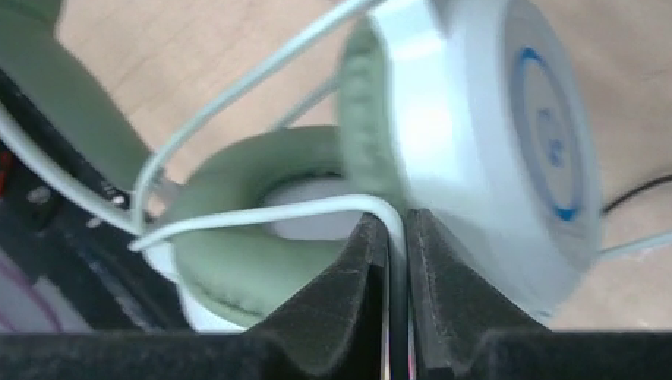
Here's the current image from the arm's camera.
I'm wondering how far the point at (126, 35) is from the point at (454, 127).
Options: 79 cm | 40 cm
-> 40 cm
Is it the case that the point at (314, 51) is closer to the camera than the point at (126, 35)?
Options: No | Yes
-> Yes
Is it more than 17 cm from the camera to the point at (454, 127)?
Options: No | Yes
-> No
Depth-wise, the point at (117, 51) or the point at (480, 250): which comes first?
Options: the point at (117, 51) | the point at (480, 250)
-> the point at (480, 250)
